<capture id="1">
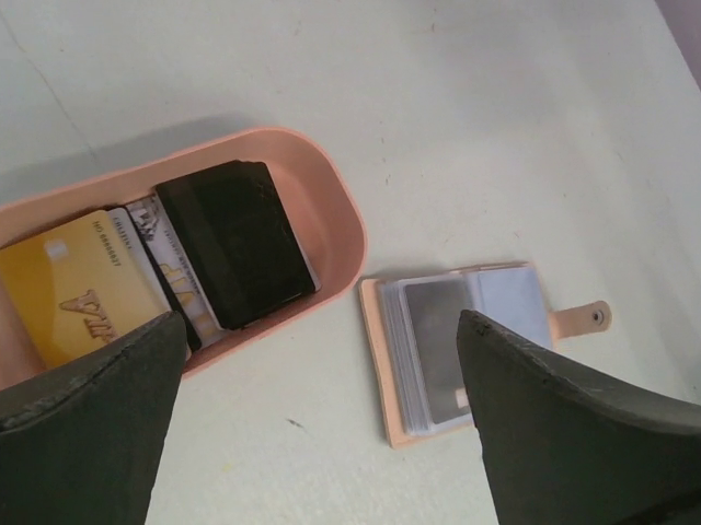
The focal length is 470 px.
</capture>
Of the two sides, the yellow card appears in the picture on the left.
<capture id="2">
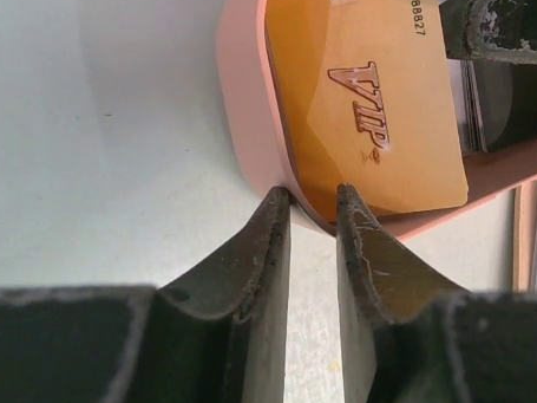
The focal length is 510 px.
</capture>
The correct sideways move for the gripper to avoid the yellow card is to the left.
